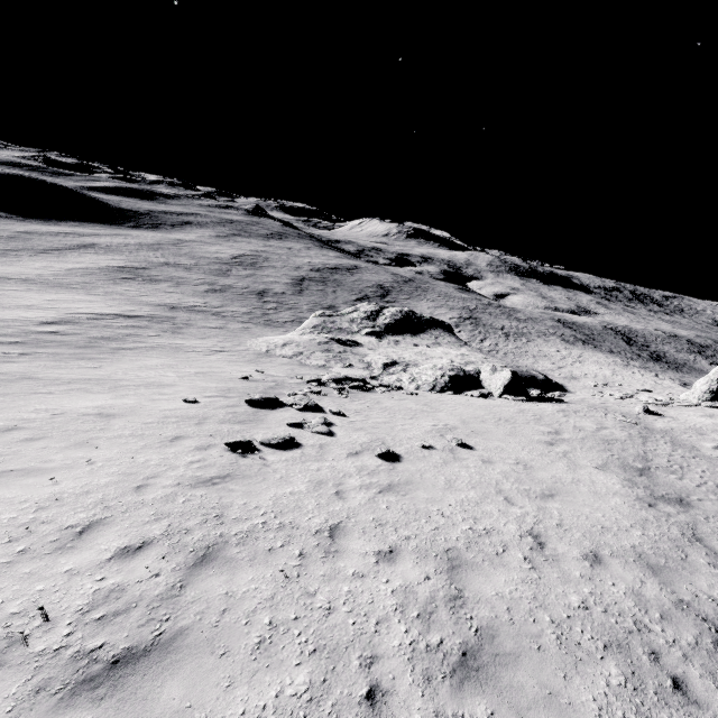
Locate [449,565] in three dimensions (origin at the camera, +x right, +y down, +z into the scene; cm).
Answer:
(156, 357, 620)

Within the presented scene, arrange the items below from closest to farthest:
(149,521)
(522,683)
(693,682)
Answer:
(522,683)
(693,682)
(149,521)

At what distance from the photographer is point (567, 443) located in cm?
1357

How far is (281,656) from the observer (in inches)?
169

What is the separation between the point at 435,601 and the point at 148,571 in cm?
427

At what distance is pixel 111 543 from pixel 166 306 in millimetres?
40704

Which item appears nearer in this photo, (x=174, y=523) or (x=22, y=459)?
(x=174, y=523)

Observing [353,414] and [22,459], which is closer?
[22,459]

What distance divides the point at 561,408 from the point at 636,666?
16.6 metres

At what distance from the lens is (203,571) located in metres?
5.37

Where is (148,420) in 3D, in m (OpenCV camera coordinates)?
(-6.67, 1.94, 11.38)

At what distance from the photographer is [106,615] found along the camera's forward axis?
4.49 meters

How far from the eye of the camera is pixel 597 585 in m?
6.26

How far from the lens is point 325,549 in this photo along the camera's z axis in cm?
622

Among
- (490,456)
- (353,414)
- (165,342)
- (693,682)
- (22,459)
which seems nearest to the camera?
(693,682)

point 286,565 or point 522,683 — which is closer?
point 522,683

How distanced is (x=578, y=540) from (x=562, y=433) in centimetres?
832

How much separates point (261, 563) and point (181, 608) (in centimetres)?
125

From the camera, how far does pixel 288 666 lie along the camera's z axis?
4191 mm

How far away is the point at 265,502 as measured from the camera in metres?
7.40

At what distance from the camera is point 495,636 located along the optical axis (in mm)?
4953

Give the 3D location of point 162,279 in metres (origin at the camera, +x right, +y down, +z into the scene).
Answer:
(-30.85, -12.39, 56.25)

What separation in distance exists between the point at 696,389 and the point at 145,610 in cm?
3188
